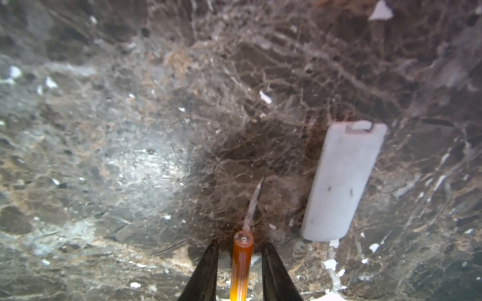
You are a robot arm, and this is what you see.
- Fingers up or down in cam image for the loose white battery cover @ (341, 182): Up
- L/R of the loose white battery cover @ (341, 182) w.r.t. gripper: Right
